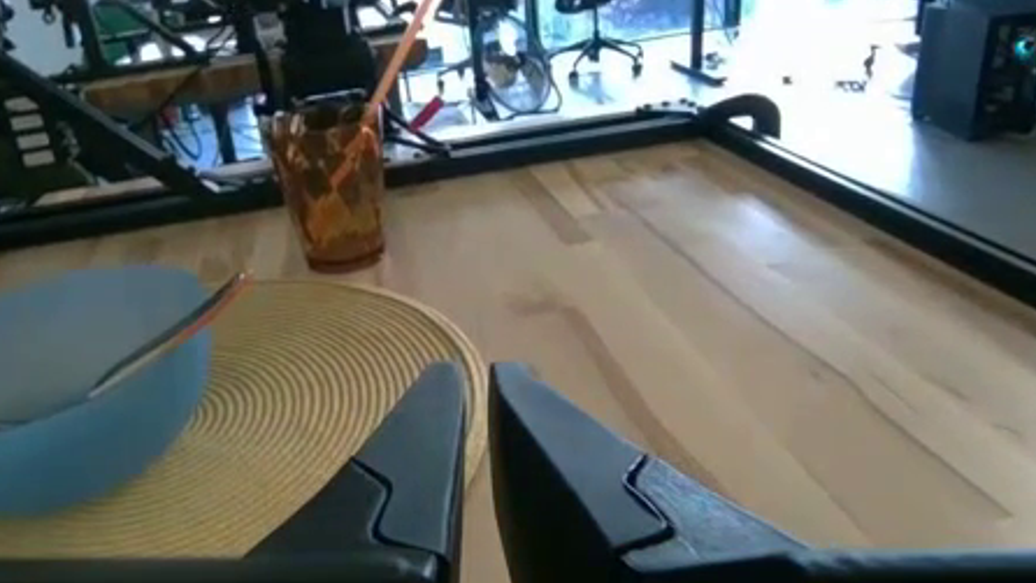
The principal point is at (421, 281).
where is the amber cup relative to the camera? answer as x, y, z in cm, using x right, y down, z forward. (-6.8, -9.4, 52.6)
